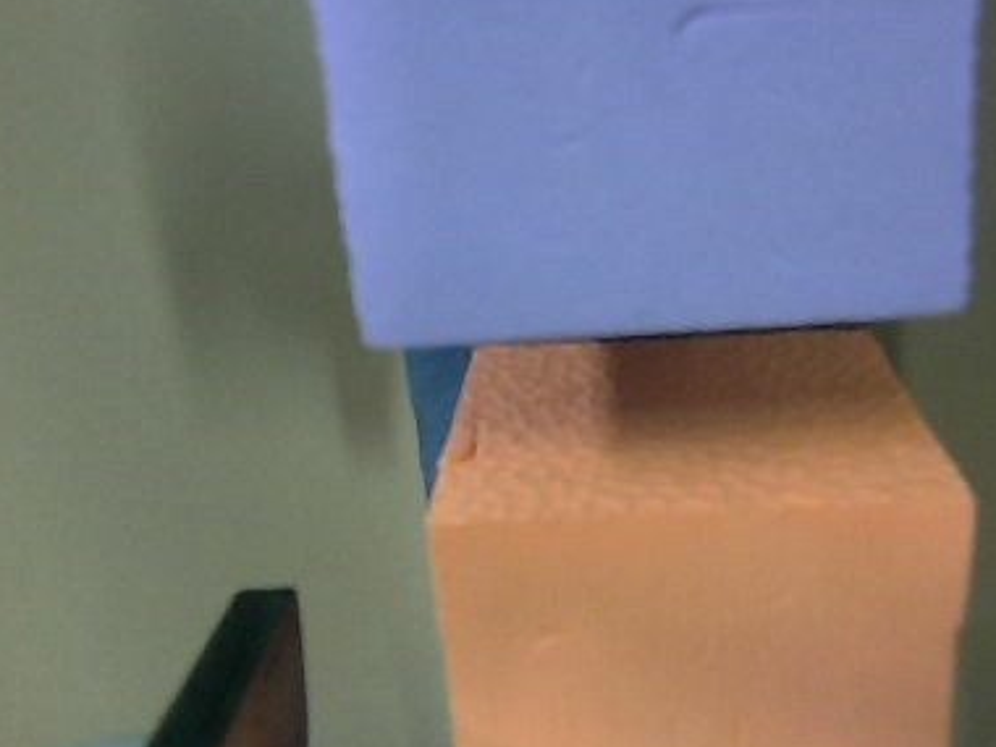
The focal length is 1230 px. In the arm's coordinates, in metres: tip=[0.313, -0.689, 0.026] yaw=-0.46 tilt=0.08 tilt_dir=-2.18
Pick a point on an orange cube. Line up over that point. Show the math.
Orange cube: pixel (706, 682)
Where the gripper would land: (671, 608)
Offset right in the image ~ 0.004 m
Offset up in the image ~ 0.008 m, ignoring height (the point only appears below the landing spot because of the viewpoint)
Image right, in the arm's axes = (cos(yaw), sin(yaw)) = (cos(-0.46), sin(-0.46)) = (0.896, -0.444)
Image up, in the arm's axes = (-sin(yaw), cos(yaw)) = (0.444, 0.896)
Move = offset right * image right + offset up * image up = 0.004 * (0.896, -0.444) + 0.008 * (0.444, 0.896) = (0.007, 0.005) m
Target = tip + move = (0.313, -0.689) + (0.007, 0.005) = (0.320, -0.684) m
Length of the move = sqrt(0.007**2 + 0.005**2) = 0.009 m
Already lined up (within 0.02 m)? 0.009 < 0.02, so yes
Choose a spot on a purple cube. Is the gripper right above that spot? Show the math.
Purple cube: pixel (640, 1)
Where the gripper would land: (671, 608)
Offset right in the image ~ -0.004 m
Offset up in the image ~ 0.077 m
Image right, in the arm's axes = (cos(yaw), sin(yaw)) = (cos(-0.46), sin(-0.46)) = (0.896, -0.444)
Image up, in the arm's axes = (-sin(yaw), cos(yaw)) = (0.444, 0.896)
Move = offset right * image right + offset up * image up = -0.004 * (0.896, -0.444) + 0.077 * (0.444, 0.896) = (0.031, 0.071) m
Target = tip + move = (0.313, -0.689) + (0.031, 0.071) = (0.344, -0.618) m
Length of the move = sqrt(0.031**2 + 0.071**2) = 0.077 m
Lined up (within 0.02 m)? 0.077 >= 0.02, so no
